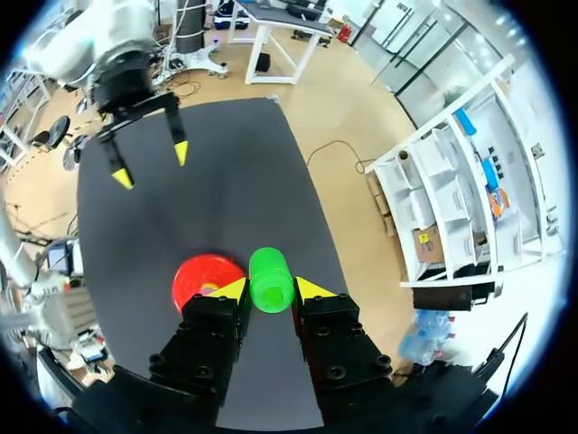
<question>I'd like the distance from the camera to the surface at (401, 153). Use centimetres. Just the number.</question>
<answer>113.7</answer>
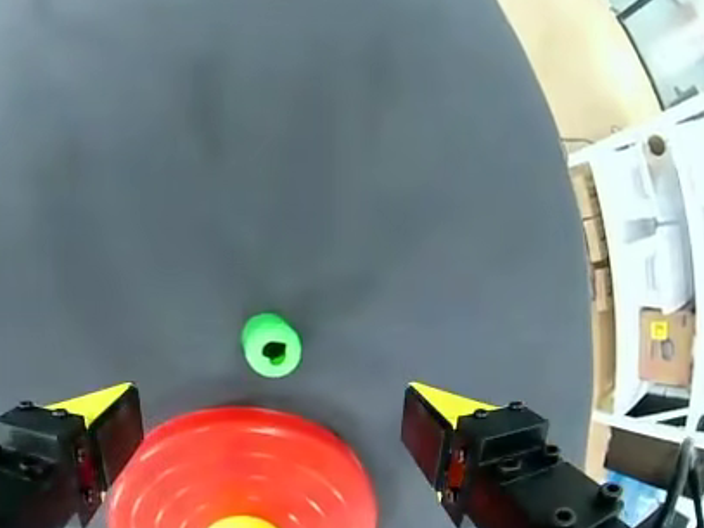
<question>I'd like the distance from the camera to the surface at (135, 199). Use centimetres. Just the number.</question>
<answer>18.3</answer>
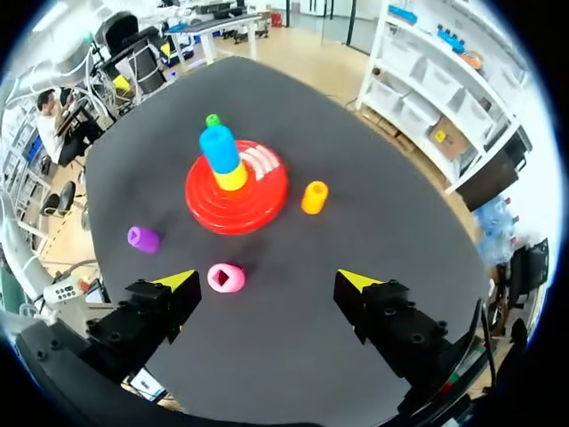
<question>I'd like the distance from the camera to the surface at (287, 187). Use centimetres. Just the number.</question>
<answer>30.3</answer>
